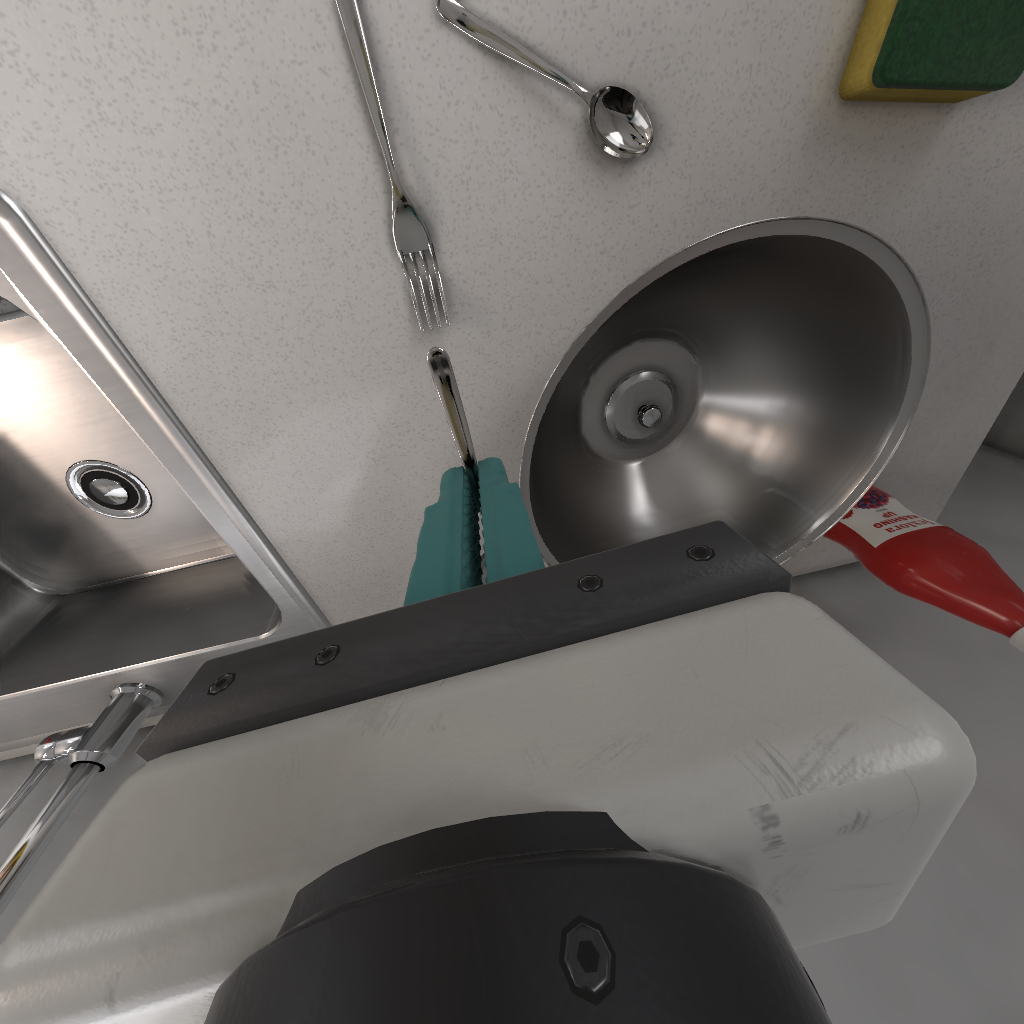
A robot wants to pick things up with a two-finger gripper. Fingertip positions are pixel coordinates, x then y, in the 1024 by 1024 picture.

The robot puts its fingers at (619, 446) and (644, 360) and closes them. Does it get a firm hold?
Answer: Yes

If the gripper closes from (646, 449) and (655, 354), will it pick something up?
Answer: Yes

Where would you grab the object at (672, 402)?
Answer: [[607, 447], [676, 366]]

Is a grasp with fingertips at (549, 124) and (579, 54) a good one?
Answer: Yes

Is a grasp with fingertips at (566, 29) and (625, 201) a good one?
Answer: No

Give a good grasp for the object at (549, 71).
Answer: [[555, 121], [579, 61]]

